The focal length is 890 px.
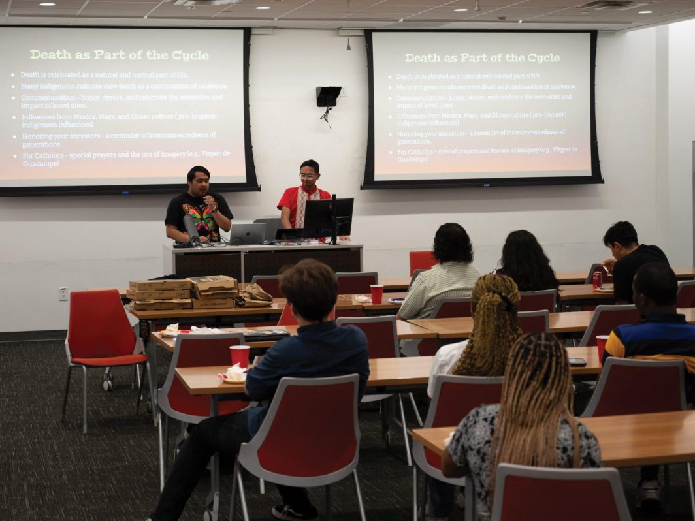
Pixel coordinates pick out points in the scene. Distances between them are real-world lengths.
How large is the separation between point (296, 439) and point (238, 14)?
6636 millimetres

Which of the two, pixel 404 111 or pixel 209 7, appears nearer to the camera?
pixel 209 7

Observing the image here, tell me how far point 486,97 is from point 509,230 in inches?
64.0

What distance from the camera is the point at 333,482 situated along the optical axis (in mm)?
3344

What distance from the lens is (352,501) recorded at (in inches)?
174

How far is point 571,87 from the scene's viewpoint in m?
10.8

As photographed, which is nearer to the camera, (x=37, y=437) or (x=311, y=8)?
(x=37, y=437)

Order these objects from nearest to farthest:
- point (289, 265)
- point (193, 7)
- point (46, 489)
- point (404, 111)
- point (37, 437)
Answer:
1. point (289, 265)
2. point (46, 489)
3. point (37, 437)
4. point (193, 7)
5. point (404, 111)

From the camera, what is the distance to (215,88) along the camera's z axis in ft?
32.0

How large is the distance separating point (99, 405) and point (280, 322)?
6.30 ft

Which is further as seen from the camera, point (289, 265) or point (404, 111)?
point (404, 111)

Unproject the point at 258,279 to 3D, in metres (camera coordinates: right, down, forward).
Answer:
(-0.68, 0.15, 6.85)

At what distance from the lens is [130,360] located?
592cm

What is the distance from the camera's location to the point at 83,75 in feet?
30.9

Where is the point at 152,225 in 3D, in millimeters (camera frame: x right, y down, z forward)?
(-2145, -384, 9842)

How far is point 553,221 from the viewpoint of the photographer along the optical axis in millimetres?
11111

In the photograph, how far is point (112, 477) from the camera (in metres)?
4.81

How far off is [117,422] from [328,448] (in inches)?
121

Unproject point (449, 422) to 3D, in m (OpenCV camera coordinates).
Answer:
(0.39, 0.62, 3.43)

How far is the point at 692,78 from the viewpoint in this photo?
11238 millimetres

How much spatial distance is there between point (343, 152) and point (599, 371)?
6684 millimetres

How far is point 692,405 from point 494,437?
5.97ft

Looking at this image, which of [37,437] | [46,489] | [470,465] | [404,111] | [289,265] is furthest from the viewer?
[404,111]
